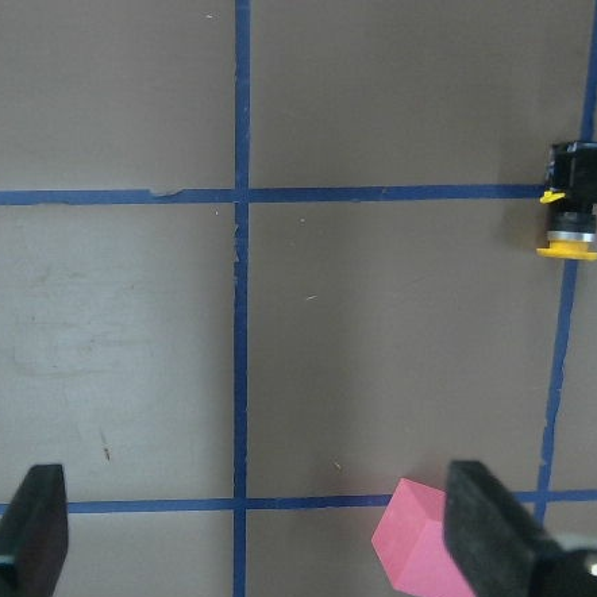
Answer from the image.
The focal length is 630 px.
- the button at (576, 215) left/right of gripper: right
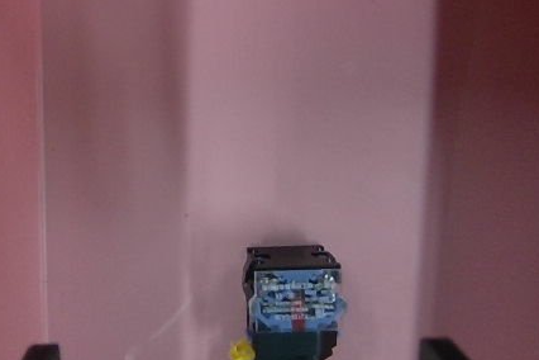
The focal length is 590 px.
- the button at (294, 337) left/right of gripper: right
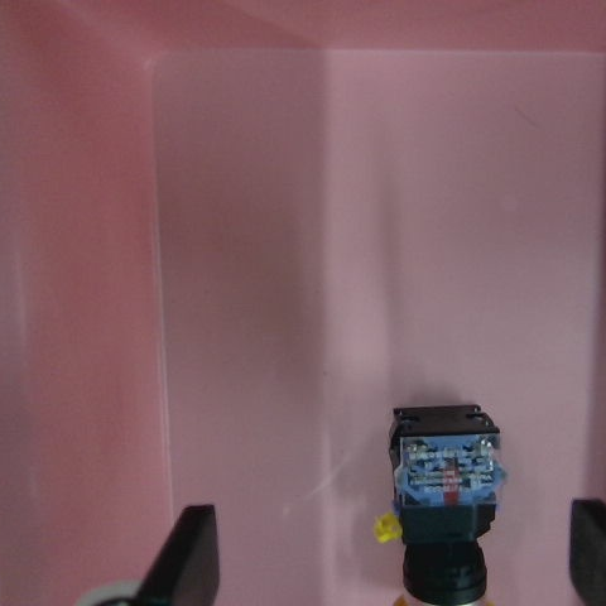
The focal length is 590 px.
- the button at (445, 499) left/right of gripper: right
